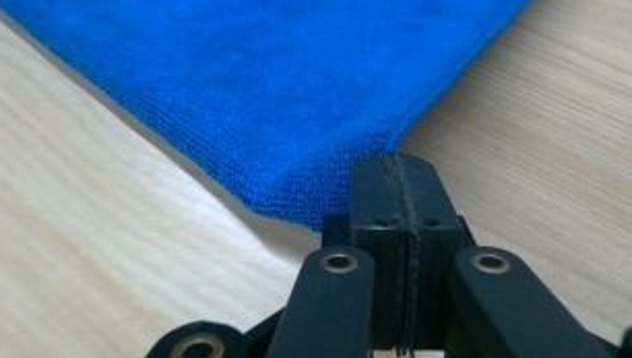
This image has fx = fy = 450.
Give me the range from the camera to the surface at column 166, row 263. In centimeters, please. 14.7 cm
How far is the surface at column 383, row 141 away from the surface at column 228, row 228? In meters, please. 0.058 m
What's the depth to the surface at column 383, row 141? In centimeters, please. 13.4 cm
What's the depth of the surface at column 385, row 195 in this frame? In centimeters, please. 8.9 cm
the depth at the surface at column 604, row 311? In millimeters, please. 121 mm
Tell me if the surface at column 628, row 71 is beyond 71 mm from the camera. yes
